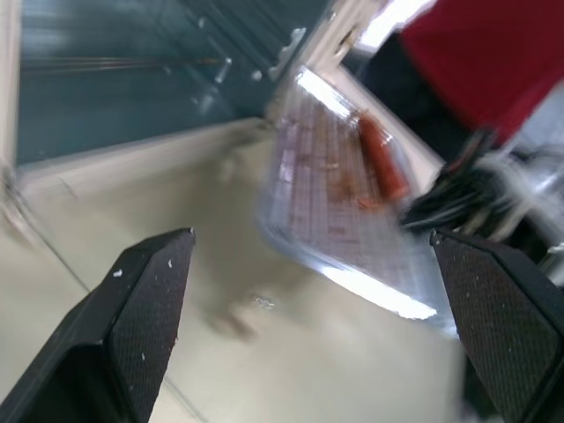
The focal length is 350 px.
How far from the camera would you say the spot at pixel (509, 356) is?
Roughly 68 millimetres.
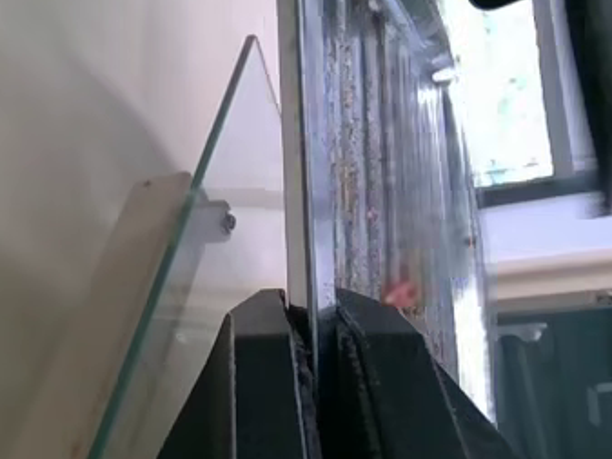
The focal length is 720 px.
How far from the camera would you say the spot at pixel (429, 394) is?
Roughly 69 millimetres.
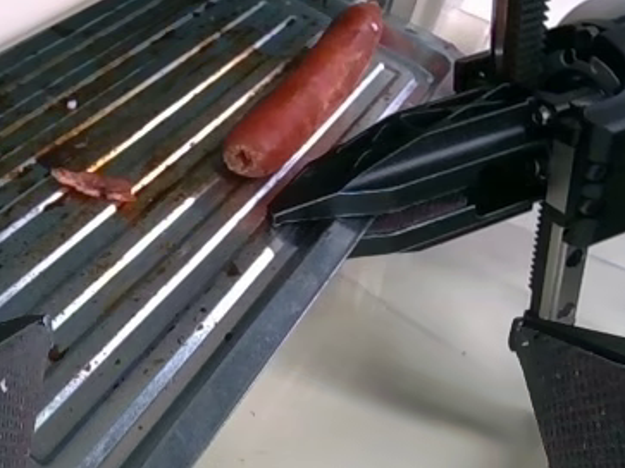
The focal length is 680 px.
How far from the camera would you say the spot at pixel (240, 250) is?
Roughly 176 millimetres.
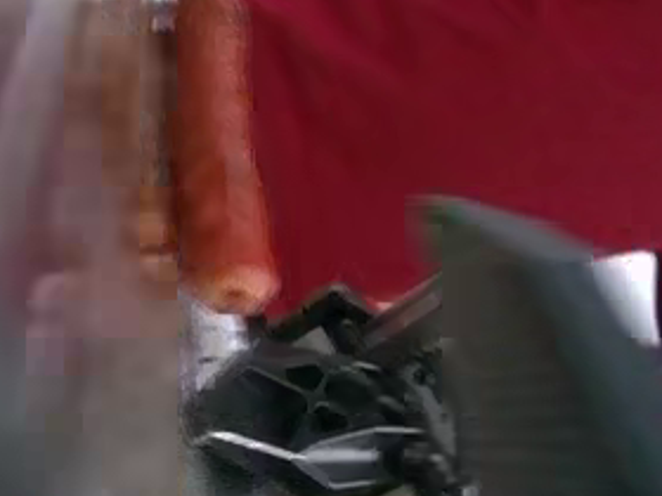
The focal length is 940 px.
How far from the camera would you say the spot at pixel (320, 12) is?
Roughly 855 millimetres.
